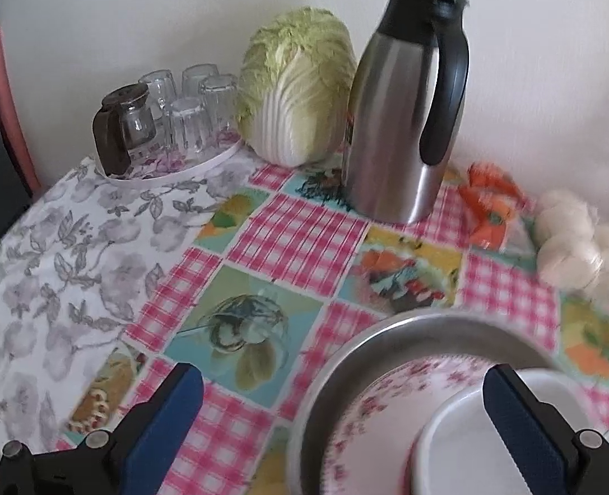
(1) Going by depth from the camera, is the steel thermos jug located at (398, 108) the nearer one relative to the orange packet located at (491, 210)?
1. Yes
2. No
Solution: 1.
(2) Estimate the camera's range to the tray located at (195, 167).
1. 231 millimetres
2. 118 millimetres
3. 898 millimetres
4. 456 millimetres
Solution: 4.
(3) hey which is further back, the spot at pixel (502, 35) or the spot at pixel (521, 112)
1. the spot at pixel (521, 112)
2. the spot at pixel (502, 35)
Solution: 1.
(4) how about the spot at pixel (306, 222), is it farther than 190 millimetres from the camera
1. Yes
2. No
Solution: 1.
(5) For the spot at pixel (489, 320) and the spot at pixel (554, 39), whose distance to the camera is larger?
1. the spot at pixel (554, 39)
2. the spot at pixel (489, 320)
Solution: 1.
(6) Judging from the image, how far is the orange packet located at (491, 210) from the steel thermos jug located at (398, 108)?
1. 164 millimetres
2. 310 millimetres
Solution: 1.
